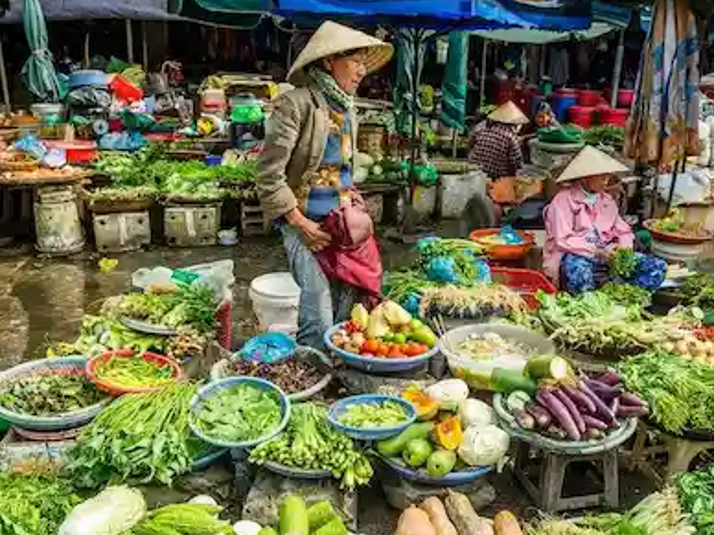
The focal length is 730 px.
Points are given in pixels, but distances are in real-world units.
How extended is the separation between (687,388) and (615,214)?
2.32 metres

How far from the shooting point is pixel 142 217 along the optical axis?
802 cm

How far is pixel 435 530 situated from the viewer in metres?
3.20

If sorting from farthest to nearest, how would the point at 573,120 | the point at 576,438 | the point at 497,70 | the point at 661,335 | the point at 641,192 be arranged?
the point at 497,70 > the point at 573,120 > the point at 641,192 > the point at 661,335 > the point at 576,438

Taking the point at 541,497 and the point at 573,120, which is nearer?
the point at 541,497

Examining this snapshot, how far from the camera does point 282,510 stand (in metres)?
3.20

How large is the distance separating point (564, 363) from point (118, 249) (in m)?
5.67

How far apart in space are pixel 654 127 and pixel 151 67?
10177 millimetres

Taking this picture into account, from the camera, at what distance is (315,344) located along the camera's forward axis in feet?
15.1

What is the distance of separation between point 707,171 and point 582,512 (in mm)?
6138

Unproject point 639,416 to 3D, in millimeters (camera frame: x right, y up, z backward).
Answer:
(1457, -770, -3672)

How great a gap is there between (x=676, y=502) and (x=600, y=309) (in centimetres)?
178

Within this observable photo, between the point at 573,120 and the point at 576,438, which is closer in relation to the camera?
the point at 576,438

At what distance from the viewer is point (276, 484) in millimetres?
3516

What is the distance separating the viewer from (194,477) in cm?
365

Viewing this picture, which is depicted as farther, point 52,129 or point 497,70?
point 497,70

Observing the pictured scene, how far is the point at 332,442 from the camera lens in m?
3.55

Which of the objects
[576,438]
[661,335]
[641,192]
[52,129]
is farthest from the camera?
[52,129]

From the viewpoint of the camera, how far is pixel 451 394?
3.77m

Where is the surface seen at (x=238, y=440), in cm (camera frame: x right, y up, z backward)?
(-56, -83, -356)

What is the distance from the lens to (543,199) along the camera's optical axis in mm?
8029

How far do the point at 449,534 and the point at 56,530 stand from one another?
1666mm

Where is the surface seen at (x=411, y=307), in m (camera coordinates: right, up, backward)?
(0.38, -0.28, -5.06)
